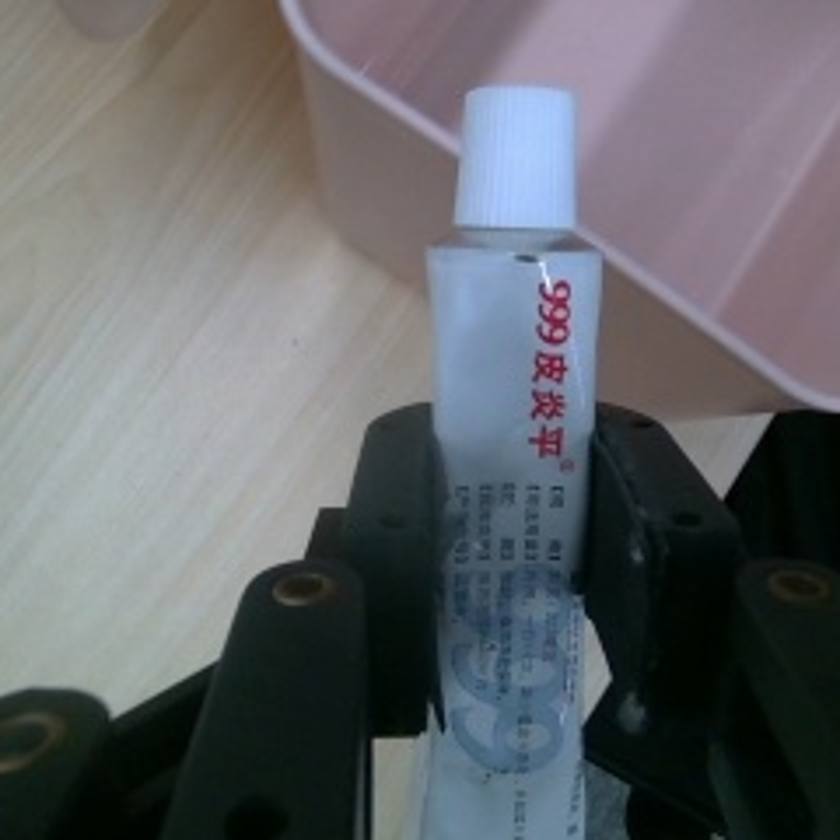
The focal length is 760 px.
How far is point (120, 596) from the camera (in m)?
0.254
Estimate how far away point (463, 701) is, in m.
0.097
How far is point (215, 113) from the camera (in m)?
0.265
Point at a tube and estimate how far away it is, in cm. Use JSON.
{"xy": [519, 372], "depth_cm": 8.7}
